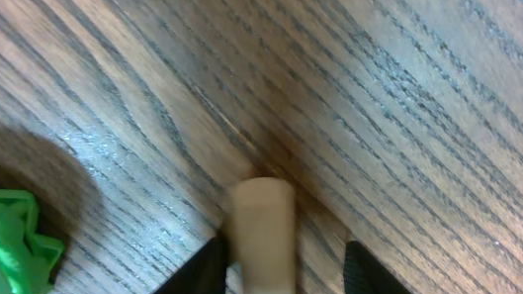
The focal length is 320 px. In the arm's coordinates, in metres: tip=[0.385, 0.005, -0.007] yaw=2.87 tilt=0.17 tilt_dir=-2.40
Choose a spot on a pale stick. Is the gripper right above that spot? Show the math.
Pale stick: at (263, 227)
Going straight down, the gripper lands at: (283, 252)
Offset right in the image ≈ -0.005 m
Offset up in the image ≈ 0.011 m
Image right, in the arm's axes = (cos(yaw), sin(yaw)) = (cos(2.87), sin(2.87)) = (-0.963, 0.268)
Image up, in the arm's axes = (-sin(yaw), cos(yaw)) = (-0.268, -0.963)
Move = offset right × image right + offset up × image up = -0.005 × (-0.963, 0.268) + 0.011 × (-0.268, -0.963) = (0.002, -0.012) m
New position = tip + move = (0.385, 0.005) + (0.002, -0.012) = (0.387, -0.007) m
Distance to move = √(0.002² + (-0.012)²) = 0.012 m
Lined up (within 0.02 m)? 0.012 < 0.02, so yes
